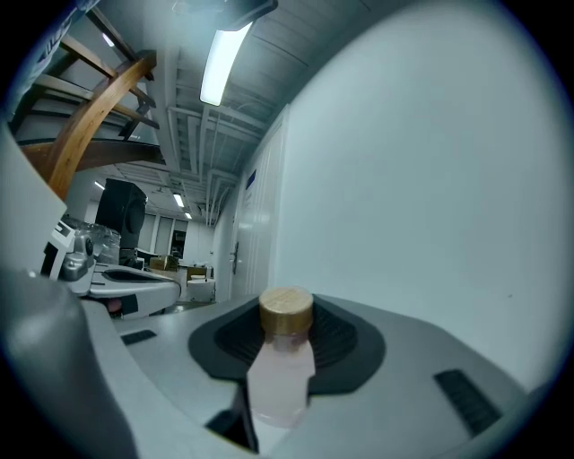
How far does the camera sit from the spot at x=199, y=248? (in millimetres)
3555 millimetres

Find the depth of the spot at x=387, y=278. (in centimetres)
19.4 centimetres

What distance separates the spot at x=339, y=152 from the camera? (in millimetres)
325 millimetres

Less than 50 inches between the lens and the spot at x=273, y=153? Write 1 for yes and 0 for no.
1

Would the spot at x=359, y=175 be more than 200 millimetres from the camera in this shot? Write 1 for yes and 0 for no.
1

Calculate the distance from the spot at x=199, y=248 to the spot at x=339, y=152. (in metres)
4.293 metres

